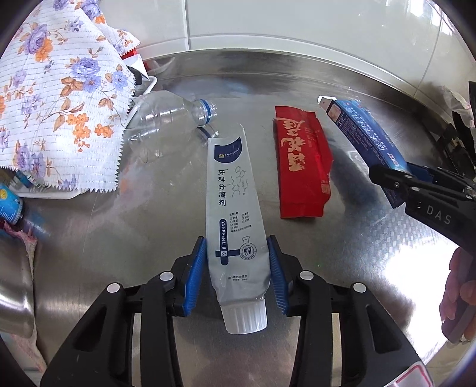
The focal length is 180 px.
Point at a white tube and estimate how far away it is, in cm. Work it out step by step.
Position in the image: (237, 247)
Opposite edges: (206, 238), (264, 229)
Apparent size = sqrt((264 - 206)^2 + (238 - 229)^2) = 59 px
Real size ≈ 3.9 cm
Depth = focal length * real size / apparent size = 180 * 3.9 / 59 = 11.9 cm
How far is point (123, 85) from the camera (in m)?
0.160
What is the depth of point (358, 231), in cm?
13.7
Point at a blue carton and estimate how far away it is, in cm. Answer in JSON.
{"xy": [352, 118], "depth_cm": 14.9}
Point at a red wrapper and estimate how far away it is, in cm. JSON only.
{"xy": [305, 156], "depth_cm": 15.9}
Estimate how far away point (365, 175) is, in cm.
16.9
